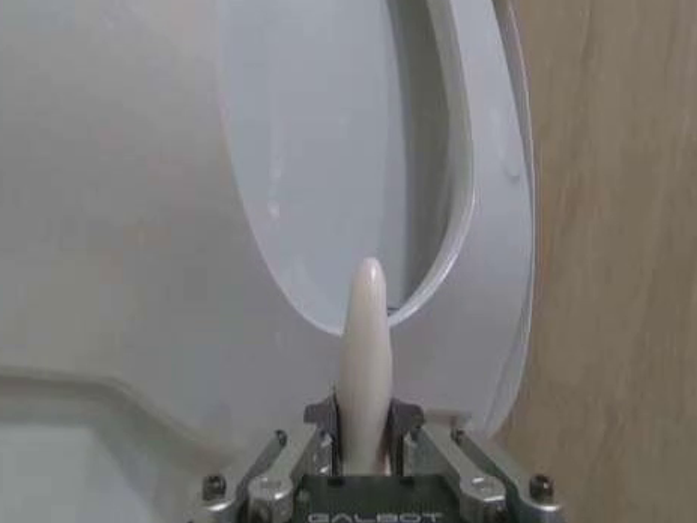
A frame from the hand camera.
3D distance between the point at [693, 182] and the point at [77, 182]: 0.649 metres
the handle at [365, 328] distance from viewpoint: 0.194 metres
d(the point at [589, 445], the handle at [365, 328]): 0.539 metres
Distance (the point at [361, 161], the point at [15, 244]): 0.240 metres
